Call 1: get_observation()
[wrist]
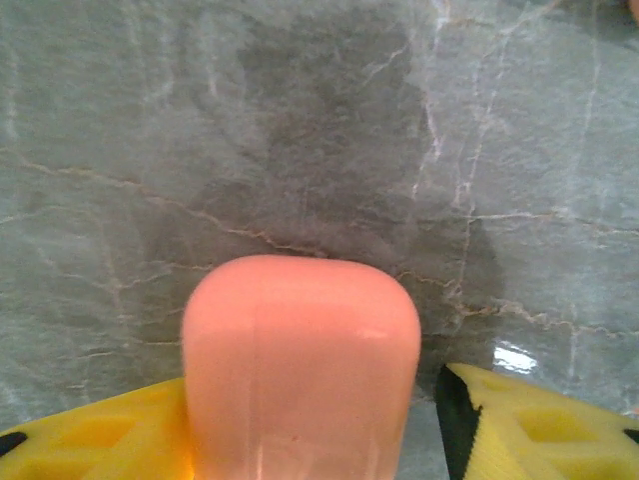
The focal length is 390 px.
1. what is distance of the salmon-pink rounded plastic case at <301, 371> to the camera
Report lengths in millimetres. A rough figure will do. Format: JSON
{"estimate_mm": 67}
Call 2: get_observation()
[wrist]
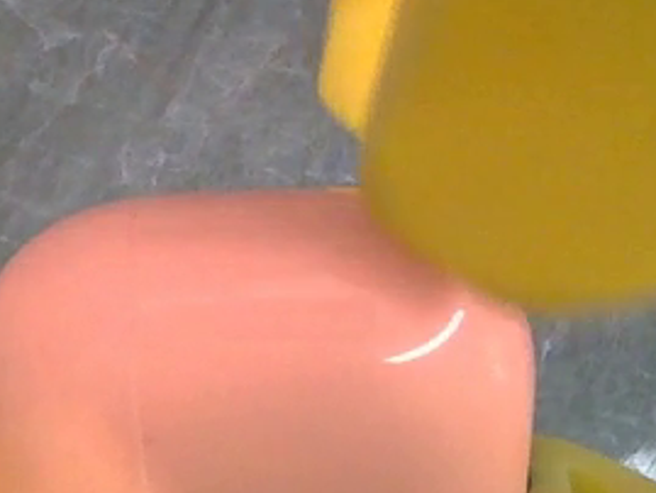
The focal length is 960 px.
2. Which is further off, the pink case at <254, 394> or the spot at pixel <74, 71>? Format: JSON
{"estimate": "spot at pixel <74, 71>"}
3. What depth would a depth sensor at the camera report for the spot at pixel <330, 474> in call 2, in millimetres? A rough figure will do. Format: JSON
{"estimate_mm": 68}
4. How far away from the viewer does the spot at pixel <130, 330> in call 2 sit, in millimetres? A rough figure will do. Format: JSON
{"estimate_mm": 65}
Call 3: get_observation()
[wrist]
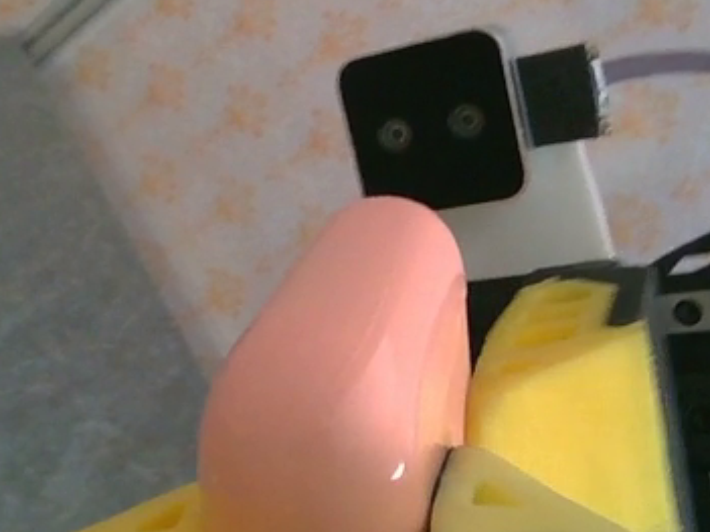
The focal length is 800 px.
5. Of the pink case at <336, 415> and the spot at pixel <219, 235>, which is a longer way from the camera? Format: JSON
{"estimate": "spot at pixel <219, 235>"}
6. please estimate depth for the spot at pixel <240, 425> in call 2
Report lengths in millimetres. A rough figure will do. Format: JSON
{"estimate_mm": 67}
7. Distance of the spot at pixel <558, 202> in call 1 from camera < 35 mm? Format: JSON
{"estimate": false}
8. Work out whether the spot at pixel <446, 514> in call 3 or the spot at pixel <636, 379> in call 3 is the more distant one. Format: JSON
{"estimate": "spot at pixel <636, 379> in call 3"}
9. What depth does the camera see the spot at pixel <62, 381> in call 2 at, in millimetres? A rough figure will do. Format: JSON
{"estimate_mm": 65}
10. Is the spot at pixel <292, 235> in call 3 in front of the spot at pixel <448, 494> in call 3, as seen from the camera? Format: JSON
{"estimate": false}
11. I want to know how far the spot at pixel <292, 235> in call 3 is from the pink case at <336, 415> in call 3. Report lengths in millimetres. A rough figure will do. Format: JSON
{"estimate_mm": 721}
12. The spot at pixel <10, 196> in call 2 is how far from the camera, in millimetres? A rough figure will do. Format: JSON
{"estimate_mm": 334}
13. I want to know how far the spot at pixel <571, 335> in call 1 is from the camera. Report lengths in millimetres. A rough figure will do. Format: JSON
{"estimate_mm": 88}
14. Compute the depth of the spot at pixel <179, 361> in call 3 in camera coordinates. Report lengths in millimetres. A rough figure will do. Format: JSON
{"estimate_mm": 755}
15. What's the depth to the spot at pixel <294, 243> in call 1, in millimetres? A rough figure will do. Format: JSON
{"estimate_mm": 81}
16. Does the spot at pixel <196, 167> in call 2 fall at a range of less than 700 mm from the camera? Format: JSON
{"estimate": true}
